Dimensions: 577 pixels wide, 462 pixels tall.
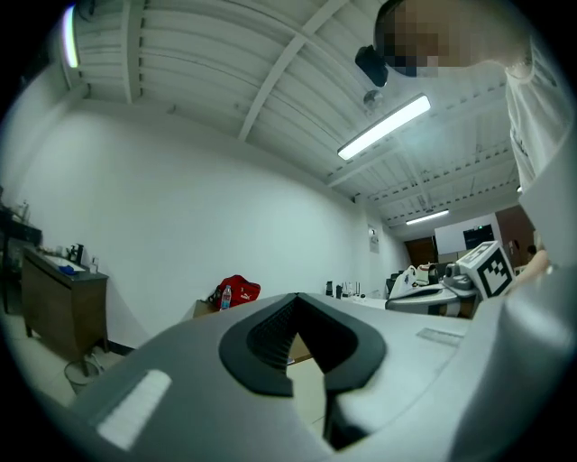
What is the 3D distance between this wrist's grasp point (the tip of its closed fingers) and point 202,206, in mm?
1429

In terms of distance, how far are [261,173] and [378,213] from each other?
306.3cm

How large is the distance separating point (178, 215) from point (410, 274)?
2.450m

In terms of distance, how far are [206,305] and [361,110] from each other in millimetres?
2603

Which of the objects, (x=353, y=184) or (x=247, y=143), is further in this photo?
(x=353, y=184)

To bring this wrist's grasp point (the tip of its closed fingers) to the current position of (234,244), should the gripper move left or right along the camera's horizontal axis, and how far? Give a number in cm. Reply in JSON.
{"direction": "left", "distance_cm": 57.8}

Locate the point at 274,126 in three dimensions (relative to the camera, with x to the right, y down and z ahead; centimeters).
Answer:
(-22.9, -139.6, 157.0)

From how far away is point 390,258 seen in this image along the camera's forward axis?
11.765 feet

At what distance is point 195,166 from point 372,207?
3527 mm

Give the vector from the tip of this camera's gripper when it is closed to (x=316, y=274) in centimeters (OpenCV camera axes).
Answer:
(34.7, 57.0, 172.5)

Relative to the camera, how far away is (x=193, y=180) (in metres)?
1.174

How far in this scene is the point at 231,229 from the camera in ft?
4.318

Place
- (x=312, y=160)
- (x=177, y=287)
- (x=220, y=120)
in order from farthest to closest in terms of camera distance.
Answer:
1. (x=312, y=160)
2. (x=220, y=120)
3. (x=177, y=287)

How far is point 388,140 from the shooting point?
152.0 cm

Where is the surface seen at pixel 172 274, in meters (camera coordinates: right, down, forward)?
(-1.032, 0.387, 0.931)

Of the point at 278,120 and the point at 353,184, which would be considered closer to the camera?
the point at 278,120

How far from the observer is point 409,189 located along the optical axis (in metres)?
2.426

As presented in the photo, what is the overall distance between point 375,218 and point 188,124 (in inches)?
153.27

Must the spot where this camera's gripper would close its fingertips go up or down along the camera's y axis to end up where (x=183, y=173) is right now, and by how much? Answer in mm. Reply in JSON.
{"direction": "up", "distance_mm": 634}

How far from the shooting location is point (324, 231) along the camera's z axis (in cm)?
210.8

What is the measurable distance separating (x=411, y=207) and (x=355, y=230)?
2288 millimetres

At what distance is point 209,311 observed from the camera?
82.4 cm

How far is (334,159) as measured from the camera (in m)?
2.065

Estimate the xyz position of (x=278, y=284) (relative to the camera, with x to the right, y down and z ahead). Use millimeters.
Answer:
(-151, 618, 1476)

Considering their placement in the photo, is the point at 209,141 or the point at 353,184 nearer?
the point at 209,141

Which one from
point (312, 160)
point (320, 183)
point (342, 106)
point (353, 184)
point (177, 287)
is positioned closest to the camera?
point (177, 287)

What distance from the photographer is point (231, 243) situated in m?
1.290
